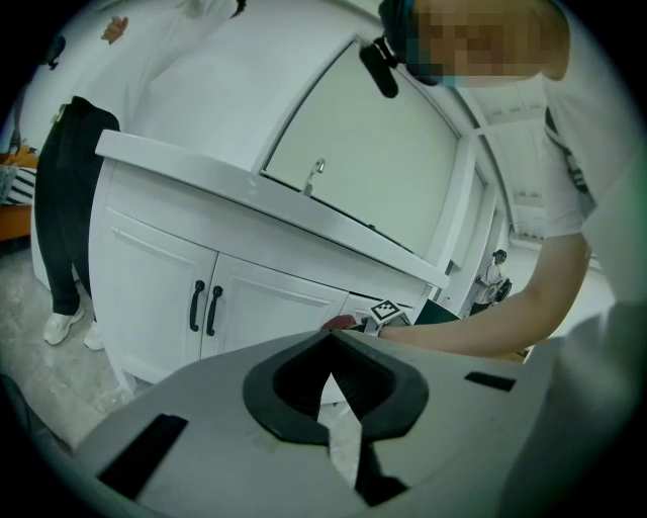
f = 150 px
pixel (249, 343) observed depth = 293 millimetres
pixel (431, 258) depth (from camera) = 1310 millimetres
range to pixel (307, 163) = 824 millimetres
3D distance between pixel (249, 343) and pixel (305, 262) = 226 millimetres
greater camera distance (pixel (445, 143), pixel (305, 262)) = pixel (445, 143)
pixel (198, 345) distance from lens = 253 millimetres
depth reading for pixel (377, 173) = 981 millimetres
